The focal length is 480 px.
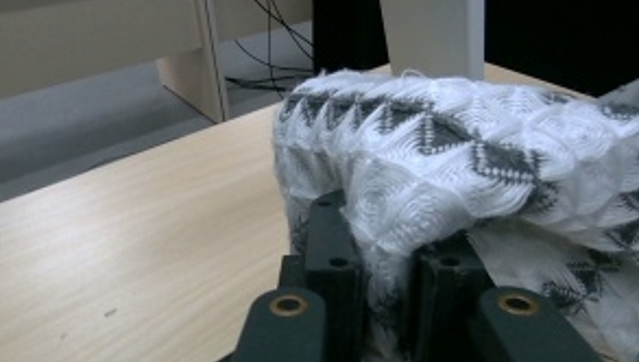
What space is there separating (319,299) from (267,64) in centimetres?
238.2

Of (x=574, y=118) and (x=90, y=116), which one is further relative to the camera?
(x=90, y=116)

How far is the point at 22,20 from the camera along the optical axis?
1390 mm

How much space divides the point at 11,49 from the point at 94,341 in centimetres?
139.8

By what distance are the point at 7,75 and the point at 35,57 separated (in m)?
0.094

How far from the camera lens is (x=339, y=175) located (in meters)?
0.106

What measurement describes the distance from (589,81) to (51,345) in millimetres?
1355

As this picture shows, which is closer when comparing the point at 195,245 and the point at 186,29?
the point at 195,245

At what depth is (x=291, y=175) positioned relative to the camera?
12.1cm

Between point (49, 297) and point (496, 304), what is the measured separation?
0.377 metres

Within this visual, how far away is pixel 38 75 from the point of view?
4.870 feet

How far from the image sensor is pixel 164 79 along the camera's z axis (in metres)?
2.279

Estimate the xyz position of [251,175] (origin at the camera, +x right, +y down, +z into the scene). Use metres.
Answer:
(-0.068, -0.005, 0.487)

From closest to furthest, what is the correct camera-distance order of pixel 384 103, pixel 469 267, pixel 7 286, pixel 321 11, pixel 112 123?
pixel 469 267
pixel 384 103
pixel 7 286
pixel 321 11
pixel 112 123

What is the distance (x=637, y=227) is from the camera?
8.9cm

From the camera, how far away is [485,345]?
0.067 meters

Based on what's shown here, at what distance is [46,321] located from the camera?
1.115ft

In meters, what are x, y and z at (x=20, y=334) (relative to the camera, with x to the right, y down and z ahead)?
(-0.208, 0.108, 0.331)

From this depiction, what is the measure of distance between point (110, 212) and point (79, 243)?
1.68 inches

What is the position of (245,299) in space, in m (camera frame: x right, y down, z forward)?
(-0.054, 0.088, 0.350)

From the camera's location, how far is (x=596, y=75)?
1.232m

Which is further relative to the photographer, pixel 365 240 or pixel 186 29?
pixel 186 29

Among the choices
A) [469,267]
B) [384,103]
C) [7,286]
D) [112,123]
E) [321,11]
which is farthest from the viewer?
[112,123]
